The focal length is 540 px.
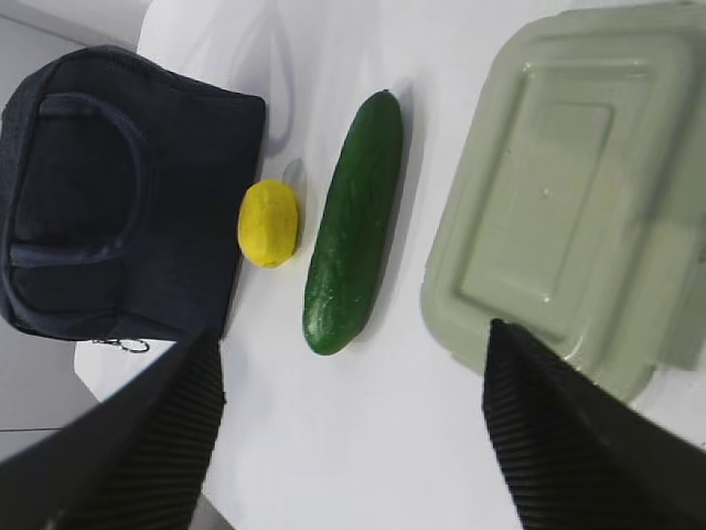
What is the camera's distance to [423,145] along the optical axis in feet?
1.125

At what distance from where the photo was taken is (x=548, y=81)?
0.209 meters

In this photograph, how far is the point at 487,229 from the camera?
22.0cm

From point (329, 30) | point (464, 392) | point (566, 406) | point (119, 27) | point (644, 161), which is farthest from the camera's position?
point (119, 27)

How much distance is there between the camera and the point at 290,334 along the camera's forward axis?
1.382 ft

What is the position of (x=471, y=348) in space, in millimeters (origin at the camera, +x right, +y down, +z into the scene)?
(47, 42, 218)

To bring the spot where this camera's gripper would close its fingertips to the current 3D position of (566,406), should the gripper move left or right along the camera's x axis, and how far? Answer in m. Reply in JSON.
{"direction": "right", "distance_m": 0.033}

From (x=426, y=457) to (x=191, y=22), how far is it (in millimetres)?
654

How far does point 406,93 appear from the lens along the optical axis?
1.193 ft

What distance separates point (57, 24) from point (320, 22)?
0.929m

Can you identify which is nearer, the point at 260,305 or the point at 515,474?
the point at 515,474

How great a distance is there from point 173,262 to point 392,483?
0.834ft

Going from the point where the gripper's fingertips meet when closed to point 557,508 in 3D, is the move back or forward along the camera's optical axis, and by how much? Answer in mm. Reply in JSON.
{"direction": "back", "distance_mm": 37}

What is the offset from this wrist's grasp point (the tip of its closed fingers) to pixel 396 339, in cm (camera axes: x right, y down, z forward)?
(2.6, 3.3, 21.1)

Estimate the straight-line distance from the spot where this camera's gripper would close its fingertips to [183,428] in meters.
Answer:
0.039

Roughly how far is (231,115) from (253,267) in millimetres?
138

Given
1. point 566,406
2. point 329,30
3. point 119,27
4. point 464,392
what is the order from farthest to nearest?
point 119,27 > point 329,30 > point 464,392 > point 566,406

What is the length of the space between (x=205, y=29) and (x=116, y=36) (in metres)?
0.539

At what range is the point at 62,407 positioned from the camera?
1.148 meters

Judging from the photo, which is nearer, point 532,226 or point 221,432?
point 532,226

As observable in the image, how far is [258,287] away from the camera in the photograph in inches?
18.57

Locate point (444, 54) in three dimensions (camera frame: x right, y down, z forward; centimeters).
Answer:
(5.6, -11.9, 34.2)

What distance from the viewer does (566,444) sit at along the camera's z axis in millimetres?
81

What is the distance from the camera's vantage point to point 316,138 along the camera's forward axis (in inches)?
17.37

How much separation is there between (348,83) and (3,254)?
279 mm

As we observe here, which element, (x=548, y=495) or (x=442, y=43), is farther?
(x=442, y=43)

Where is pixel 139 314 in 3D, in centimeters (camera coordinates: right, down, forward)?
(-18.5, 5.9, 46.7)
